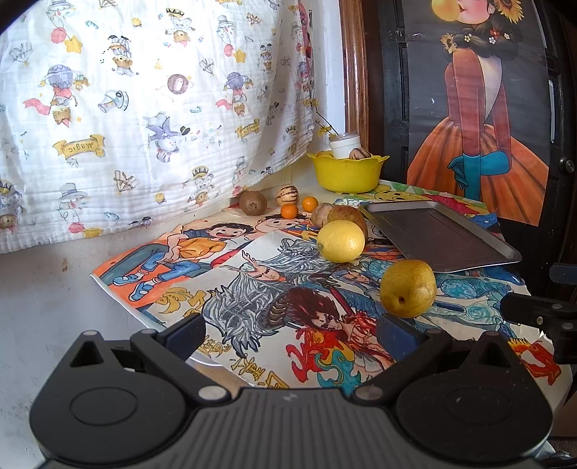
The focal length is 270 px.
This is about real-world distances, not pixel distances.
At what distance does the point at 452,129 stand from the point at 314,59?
1.780 ft

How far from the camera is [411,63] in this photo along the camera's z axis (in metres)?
0.736

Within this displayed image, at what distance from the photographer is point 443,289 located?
0.265 m

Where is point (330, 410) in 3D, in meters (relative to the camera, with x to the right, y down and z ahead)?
(0.009, 0.035, 0.051)

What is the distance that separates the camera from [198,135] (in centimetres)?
37.1

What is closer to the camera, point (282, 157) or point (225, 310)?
point (225, 310)

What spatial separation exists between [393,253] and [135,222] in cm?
36.8

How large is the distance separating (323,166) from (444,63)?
26.18 inches

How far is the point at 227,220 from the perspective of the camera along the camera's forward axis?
19.21 inches

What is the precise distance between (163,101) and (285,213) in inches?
11.51

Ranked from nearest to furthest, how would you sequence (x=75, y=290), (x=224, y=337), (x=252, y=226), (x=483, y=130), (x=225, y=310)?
(x=224, y=337) → (x=225, y=310) → (x=75, y=290) → (x=252, y=226) → (x=483, y=130)

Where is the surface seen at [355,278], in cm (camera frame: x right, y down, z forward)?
(7.1, 3.1, 28.9)

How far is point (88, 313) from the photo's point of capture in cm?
30.6

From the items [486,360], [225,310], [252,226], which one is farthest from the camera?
[252,226]

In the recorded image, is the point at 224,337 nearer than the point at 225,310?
Yes

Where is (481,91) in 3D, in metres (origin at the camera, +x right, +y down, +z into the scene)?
(0.682, -0.571, 0.643)

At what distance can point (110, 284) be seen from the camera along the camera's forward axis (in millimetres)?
276

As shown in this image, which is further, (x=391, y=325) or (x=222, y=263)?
(x=222, y=263)

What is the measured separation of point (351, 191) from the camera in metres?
0.656

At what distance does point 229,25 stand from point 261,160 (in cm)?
30.1

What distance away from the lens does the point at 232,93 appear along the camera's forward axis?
404 millimetres

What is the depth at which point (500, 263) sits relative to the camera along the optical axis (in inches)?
11.22

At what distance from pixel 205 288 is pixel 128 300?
0.091 m
